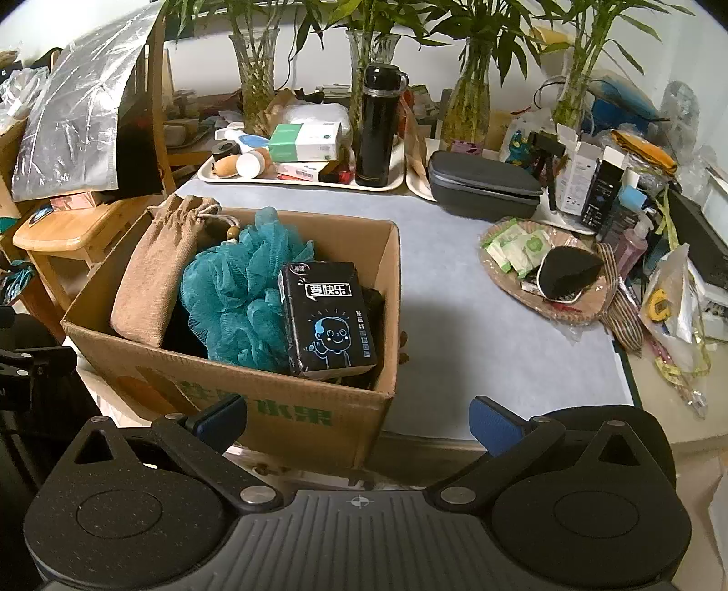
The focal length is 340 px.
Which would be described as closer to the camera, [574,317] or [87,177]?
[574,317]

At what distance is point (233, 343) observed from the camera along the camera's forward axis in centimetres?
22.4

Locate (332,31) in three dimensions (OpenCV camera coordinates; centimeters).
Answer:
(-9.8, -100.0, 88.4)

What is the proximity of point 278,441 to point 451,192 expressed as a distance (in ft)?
1.557

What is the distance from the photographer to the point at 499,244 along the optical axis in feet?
1.619

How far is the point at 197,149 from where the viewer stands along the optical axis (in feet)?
2.995

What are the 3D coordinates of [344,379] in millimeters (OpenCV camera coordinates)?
(-11, 43, 231)

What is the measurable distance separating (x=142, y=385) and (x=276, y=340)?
0.128 metres

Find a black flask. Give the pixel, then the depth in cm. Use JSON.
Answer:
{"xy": [376, 127], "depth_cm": 53.2}

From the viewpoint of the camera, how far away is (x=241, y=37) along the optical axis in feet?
1.679

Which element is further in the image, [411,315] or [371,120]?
[371,120]

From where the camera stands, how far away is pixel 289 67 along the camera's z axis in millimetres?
1008

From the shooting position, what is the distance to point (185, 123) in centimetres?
92.5

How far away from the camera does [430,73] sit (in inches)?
37.12

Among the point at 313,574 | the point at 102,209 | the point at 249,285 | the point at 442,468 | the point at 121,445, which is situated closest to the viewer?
the point at 313,574

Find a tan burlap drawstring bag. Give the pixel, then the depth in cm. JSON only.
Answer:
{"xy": [155, 268], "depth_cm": 24.5}

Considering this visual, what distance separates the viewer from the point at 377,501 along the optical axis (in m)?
0.056

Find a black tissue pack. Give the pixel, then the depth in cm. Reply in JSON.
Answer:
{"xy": [326, 318], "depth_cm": 20.7}

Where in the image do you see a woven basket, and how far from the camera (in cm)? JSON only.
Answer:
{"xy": [505, 282], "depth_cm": 47.5}

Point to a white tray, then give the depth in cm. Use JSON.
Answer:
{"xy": [219, 177], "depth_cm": 61.5}

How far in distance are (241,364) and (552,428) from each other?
0.200 metres

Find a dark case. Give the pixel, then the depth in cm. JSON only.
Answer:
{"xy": [482, 187], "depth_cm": 52.2}

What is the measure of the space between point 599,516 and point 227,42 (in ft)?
4.876
